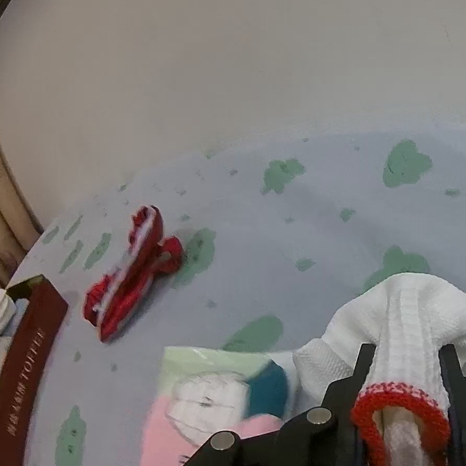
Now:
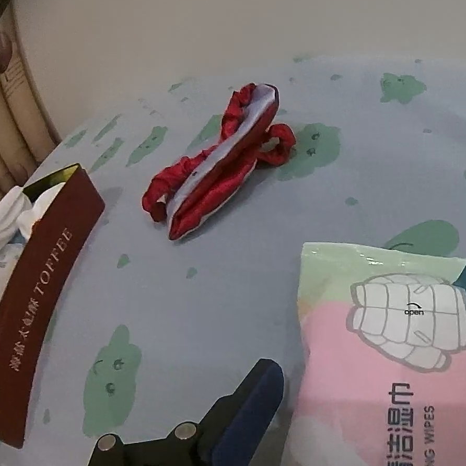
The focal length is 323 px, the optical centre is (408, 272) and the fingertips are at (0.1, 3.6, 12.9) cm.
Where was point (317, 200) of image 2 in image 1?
[190, 305]
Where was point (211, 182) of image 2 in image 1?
[119, 297]
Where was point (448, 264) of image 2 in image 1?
[256, 359]
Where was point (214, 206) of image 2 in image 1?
[124, 315]
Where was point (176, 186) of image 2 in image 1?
[100, 300]
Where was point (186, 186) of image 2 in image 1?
[105, 301]
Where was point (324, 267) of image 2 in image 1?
[172, 367]
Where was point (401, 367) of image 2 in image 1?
[188, 444]
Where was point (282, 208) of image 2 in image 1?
[167, 314]
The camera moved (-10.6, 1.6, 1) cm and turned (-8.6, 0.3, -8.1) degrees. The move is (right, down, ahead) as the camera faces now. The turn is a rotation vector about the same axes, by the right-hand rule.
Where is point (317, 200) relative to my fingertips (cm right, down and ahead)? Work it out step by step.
Match in image 1: (190, 305)
Lens distortion: too large to triangulate
Depth: about 18.5 cm
Right of the camera: about -5.4 cm
Down from the camera: about -4.3 cm
From the fingertips = (right, down, depth) - fingertips = (-5.4, -4.3, 18.5) - (0.1, 3.6, 12.9) = (-5.5, -7.9, 5.6) cm
Between the fingers? no
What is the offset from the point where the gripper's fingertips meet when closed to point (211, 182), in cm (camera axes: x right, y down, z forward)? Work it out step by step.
Match in image 1: (119, 297)
Lens distortion: too large to triangulate
Depth: about 16.1 cm
Right of the camera: about -11.7 cm
Down from the camera: about -5.4 cm
From the fingertips = (right, down, depth) - fingertips = (-11.7, -5.4, 16.1) - (0.1, 3.6, 12.9) = (-11.8, -9.0, 3.2) cm
Between the fingers? no
